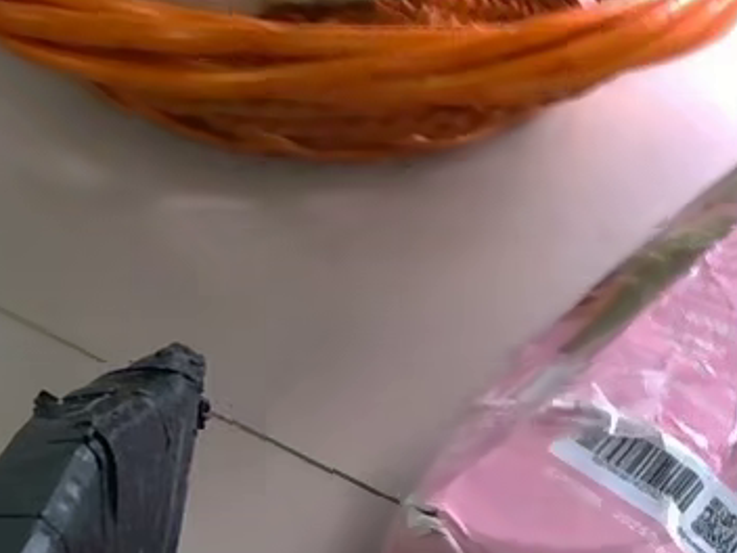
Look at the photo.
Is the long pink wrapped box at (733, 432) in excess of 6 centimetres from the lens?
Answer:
Yes.
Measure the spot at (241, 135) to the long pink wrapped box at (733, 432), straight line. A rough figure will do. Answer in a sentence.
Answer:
The spot at (241, 135) and the long pink wrapped box at (733, 432) are 14 centimetres apart.
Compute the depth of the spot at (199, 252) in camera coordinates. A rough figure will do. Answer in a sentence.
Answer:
The range from the camera to the spot at (199, 252) is 21 centimetres.
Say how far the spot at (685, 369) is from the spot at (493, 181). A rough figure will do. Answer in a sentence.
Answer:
Measured point to point, the spot at (685, 369) and the spot at (493, 181) are 12 centimetres apart.
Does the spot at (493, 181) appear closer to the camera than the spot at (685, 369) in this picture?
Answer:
No.
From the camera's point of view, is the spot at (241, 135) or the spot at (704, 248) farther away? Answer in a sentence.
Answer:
Checking the spot at (704, 248) against the spot at (241, 135), the farther from the camera turns out to be the spot at (241, 135).
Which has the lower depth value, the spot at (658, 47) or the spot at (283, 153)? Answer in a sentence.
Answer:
Between the spot at (658, 47) and the spot at (283, 153), the one more in the foreground is the spot at (658, 47).
